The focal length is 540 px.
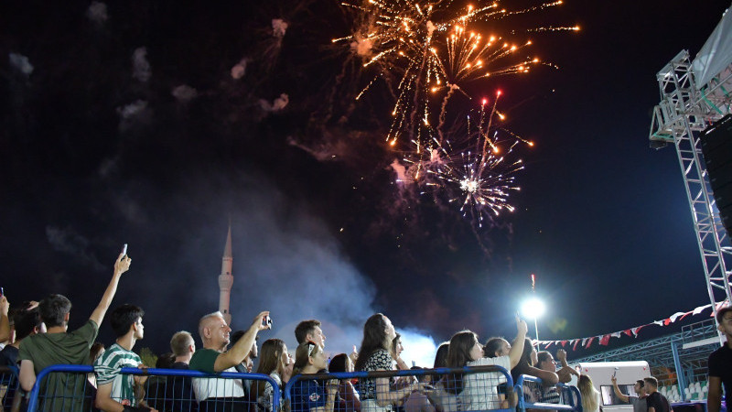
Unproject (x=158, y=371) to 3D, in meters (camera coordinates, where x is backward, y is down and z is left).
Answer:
(-3.66, 1.11, 1.39)

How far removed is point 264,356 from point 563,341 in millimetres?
25285

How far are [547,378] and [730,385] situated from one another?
1518 millimetres

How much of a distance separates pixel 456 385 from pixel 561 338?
113 feet

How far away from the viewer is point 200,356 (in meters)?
4.02

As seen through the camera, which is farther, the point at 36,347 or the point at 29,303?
the point at 29,303

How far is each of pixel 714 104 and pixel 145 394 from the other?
12.7 meters

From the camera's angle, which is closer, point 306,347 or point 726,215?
point 306,347

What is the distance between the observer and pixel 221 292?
41.6 meters

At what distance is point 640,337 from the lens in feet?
141

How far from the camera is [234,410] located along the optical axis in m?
4.16

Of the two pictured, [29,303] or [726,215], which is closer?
[29,303]

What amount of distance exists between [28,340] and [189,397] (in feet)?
4.11

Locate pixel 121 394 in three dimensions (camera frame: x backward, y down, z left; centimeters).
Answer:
(-390, 135, 175)

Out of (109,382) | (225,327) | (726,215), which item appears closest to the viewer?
(109,382)

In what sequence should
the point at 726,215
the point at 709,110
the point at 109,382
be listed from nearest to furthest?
the point at 109,382 < the point at 726,215 < the point at 709,110

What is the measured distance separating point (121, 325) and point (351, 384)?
1924mm

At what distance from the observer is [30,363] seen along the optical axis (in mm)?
3939

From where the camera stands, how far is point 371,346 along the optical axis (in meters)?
4.90

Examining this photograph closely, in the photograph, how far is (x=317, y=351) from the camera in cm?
516

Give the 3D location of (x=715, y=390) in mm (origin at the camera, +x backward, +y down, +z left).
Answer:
(-4660, 1581, -2993)

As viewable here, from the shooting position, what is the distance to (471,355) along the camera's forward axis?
4.98 m

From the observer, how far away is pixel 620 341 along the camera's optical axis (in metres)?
44.7
